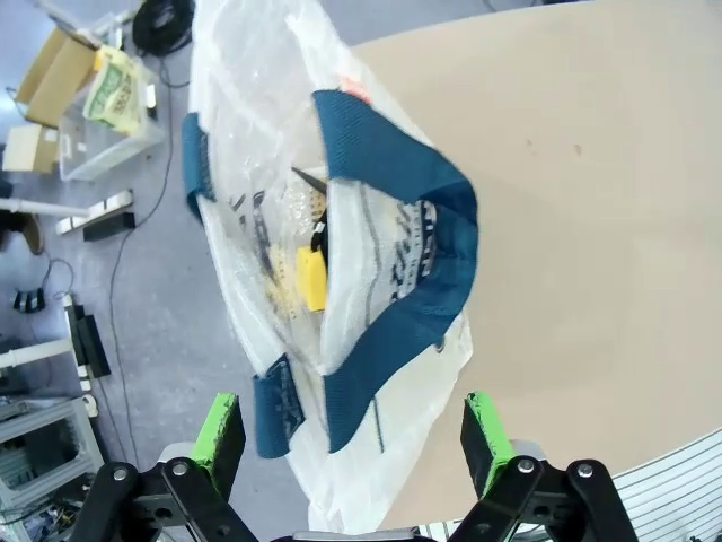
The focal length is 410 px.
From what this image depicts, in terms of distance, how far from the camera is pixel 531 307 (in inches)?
16.54

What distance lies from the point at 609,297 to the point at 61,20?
2.348 meters

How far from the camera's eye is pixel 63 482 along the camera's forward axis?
128.9 cm

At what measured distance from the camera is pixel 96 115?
3.657 feet

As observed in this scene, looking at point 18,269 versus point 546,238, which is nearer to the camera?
point 546,238

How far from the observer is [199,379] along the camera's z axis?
1384mm

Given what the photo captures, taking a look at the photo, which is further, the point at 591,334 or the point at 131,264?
the point at 131,264

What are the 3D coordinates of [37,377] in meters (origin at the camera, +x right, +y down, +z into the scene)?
(-1.638, 0.510, 1.572)

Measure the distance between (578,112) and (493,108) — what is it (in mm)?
100

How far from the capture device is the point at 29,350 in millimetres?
1250

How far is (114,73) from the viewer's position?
1.143 metres

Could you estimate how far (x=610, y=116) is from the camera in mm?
383

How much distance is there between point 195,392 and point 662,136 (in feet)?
5.011

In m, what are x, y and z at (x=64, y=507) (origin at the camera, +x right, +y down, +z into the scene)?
(-1.464, 1.140, 1.405)

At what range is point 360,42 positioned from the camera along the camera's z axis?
1.268 m

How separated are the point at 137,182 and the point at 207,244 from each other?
42.4 centimetres

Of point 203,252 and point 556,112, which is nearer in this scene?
point 556,112

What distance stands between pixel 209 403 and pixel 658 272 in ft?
4.670

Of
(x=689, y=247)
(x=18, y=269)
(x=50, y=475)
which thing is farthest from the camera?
(x=18, y=269)

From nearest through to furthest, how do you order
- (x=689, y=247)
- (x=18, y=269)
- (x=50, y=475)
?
1. (x=689, y=247)
2. (x=50, y=475)
3. (x=18, y=269)

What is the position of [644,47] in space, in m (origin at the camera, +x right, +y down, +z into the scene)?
(0.351, -0.283, 0.360)

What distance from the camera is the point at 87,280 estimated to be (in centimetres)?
147.9

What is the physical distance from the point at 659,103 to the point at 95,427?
2.176 metres
